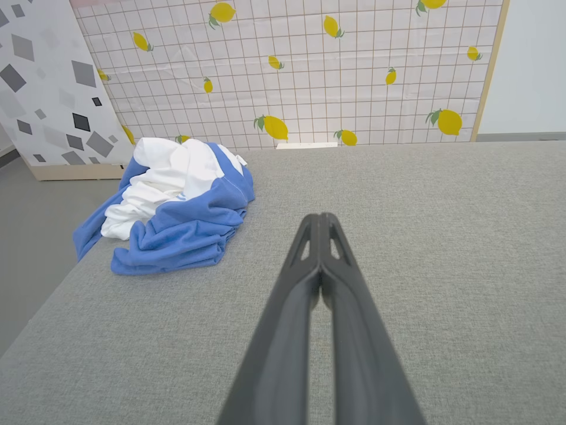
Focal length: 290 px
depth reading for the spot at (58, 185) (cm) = 129.9
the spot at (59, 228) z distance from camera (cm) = 104.5
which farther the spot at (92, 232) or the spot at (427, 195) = spot at (92, 232)
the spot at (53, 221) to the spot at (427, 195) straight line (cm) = 125.0
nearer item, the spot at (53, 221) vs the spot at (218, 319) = spot at (218, 319)
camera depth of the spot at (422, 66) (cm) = 79.9
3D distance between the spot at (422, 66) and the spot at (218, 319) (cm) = 89.0
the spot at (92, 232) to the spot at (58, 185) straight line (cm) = 113.3
